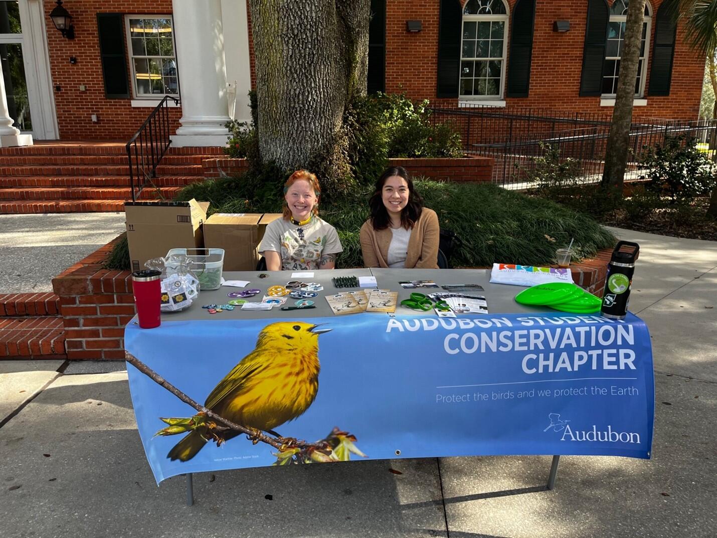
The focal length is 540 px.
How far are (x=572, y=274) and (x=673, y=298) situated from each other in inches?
70.4

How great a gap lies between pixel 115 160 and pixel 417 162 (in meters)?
5.70

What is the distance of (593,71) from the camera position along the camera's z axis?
45.5 ft

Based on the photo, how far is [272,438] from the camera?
2373 millimetres

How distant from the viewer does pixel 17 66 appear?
12.9 metres

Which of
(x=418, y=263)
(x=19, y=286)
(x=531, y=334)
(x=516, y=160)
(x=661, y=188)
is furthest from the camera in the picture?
(x=516, y=160)

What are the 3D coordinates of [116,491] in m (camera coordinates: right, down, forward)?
(-1.12, 1.03, 2.53)

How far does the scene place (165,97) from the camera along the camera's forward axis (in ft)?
31.4

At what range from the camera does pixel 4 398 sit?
3.33 meters

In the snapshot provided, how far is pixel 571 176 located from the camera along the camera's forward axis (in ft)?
30.9

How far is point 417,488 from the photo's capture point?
2576 millimetres

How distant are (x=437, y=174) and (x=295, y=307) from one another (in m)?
4.89

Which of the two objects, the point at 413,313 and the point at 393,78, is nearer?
the point at 413,313

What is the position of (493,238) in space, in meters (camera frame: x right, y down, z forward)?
(1.14, -0.25, 4.59)

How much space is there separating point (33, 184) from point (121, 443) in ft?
25.1

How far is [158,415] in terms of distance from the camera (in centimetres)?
232

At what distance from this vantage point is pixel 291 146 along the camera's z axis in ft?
17.6

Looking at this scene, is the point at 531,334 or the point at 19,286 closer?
the point at 531,334

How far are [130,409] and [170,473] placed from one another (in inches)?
42.0

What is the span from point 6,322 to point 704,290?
247 inches

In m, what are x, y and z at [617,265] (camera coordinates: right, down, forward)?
(1.10, -0.01, 2.31)

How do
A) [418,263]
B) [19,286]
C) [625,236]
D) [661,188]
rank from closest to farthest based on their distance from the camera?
[418,263], [19,286], [625,236], [661,188]

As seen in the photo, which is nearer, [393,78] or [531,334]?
[531,334]
